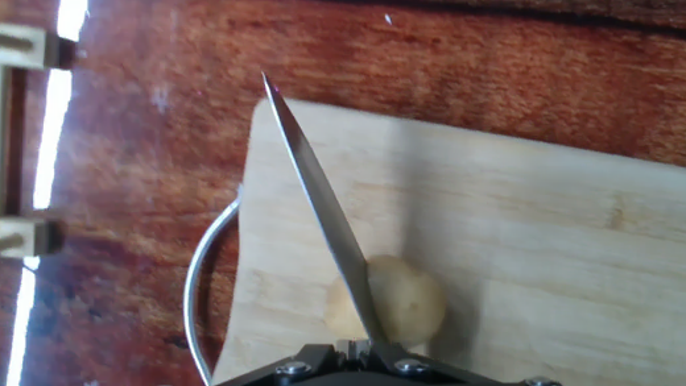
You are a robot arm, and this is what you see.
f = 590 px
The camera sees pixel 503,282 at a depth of 13 in.
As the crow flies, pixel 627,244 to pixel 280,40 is 9 in.
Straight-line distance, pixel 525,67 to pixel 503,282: 5 in.
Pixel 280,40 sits 14 in from the camera.
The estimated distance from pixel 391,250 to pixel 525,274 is 3 in.
